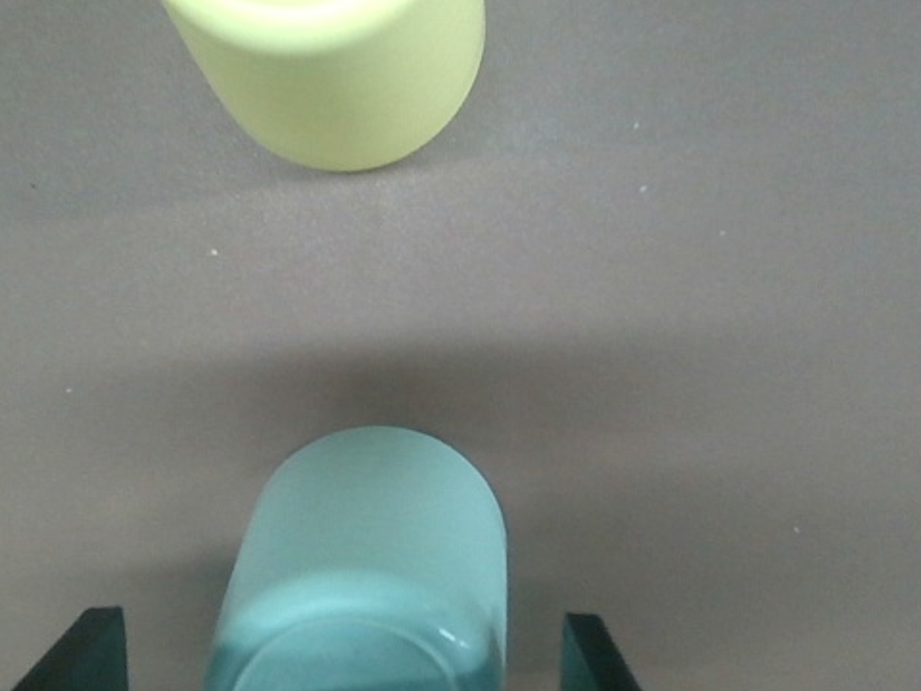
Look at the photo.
(1) Can you see a yellow cup? True or false?
Solution: True.
